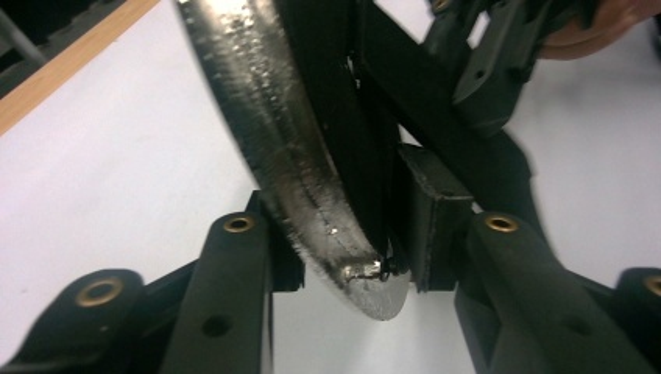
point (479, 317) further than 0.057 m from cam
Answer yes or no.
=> yes
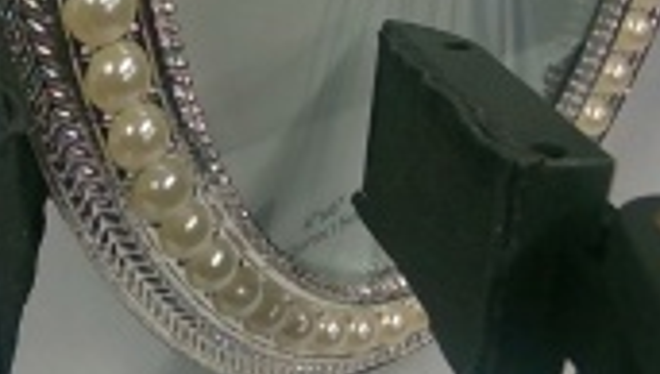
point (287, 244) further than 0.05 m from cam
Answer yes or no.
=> yes
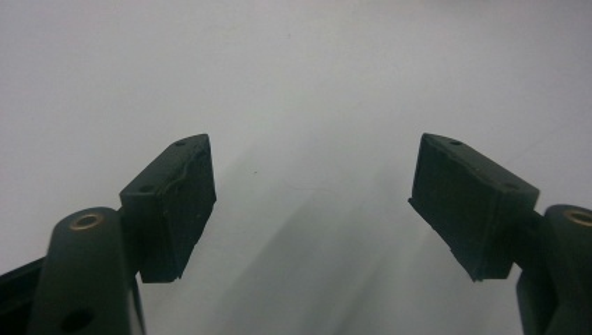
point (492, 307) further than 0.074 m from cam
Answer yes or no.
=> yes
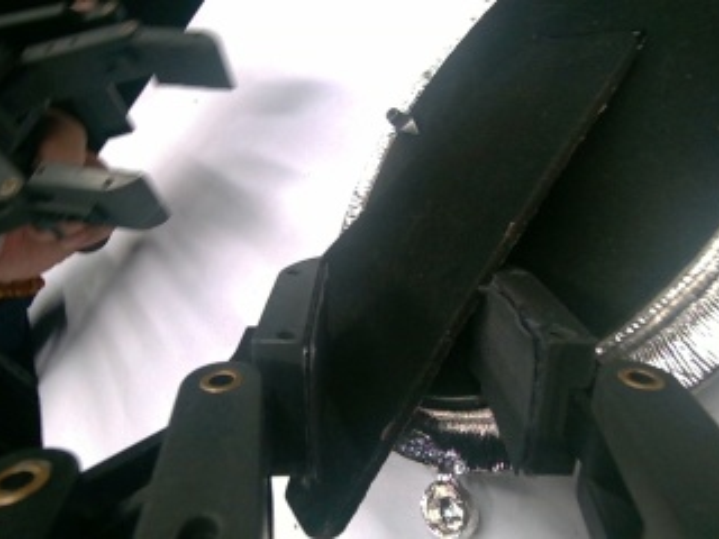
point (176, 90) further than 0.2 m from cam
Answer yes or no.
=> yes
